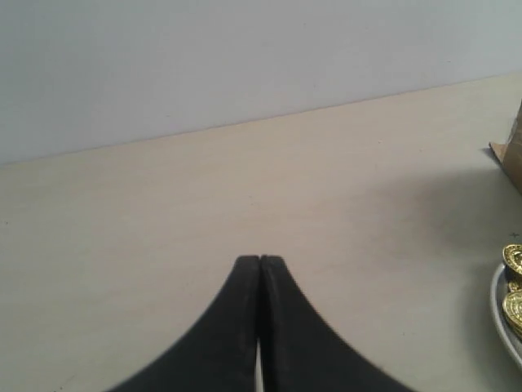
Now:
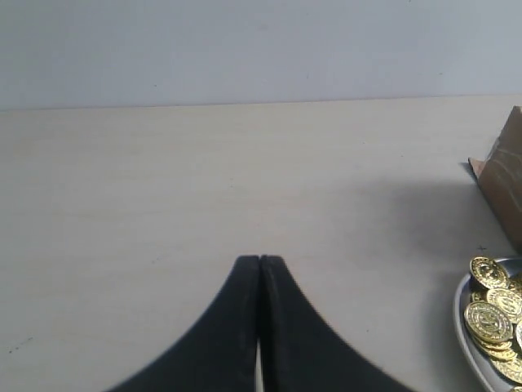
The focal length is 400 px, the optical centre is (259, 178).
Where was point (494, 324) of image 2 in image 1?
out of view
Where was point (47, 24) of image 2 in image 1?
[59, 72]
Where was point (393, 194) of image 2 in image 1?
[415, 191]
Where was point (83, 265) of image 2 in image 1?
[116, 298]
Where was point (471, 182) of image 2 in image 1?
[495, 167]
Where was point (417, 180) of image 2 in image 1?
[438, 172]
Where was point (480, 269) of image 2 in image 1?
[514, 257]
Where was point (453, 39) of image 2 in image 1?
[457, 26]
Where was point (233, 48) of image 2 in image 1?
[237, 68]
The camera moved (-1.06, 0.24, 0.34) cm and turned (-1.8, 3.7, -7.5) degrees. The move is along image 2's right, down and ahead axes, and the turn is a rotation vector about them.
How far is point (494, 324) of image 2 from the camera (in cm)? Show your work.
In image 1: out of view, so can't triangulate
Estimated depth ≈ 31.1 cm
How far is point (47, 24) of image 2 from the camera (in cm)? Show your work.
In image 1: (59, 72)
Lens distortion: small
With the camera's turn undone = (59, 72) rotated by (1.8, -3.7, 7.5) degrees = (41, 26)
Shift in x = 41 − 47 = -6 px, too small to triangulate
Estimated depth ≈ 55.0 cm
